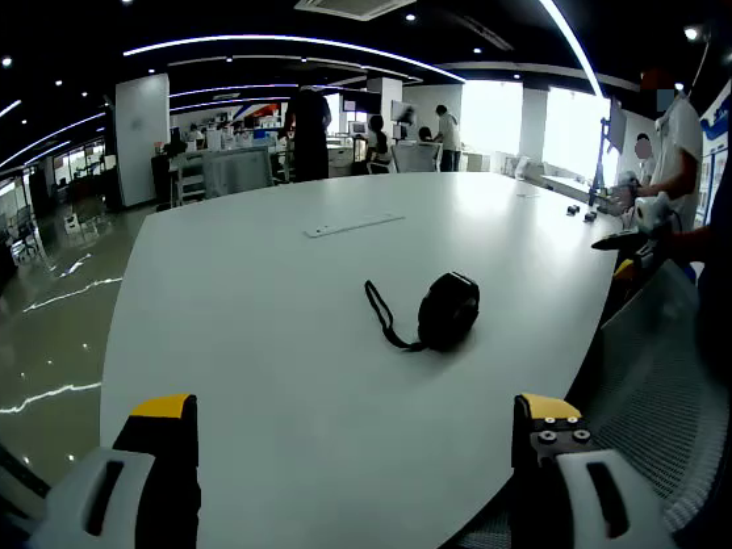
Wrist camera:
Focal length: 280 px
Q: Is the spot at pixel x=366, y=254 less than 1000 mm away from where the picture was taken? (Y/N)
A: Y
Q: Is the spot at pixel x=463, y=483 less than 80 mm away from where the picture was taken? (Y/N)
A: N
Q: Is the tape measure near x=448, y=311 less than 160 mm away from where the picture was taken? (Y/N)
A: N
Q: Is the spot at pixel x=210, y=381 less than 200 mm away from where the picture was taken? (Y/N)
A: N
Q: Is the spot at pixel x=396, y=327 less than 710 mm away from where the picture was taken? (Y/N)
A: Y
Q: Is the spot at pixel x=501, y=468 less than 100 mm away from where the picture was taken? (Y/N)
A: N
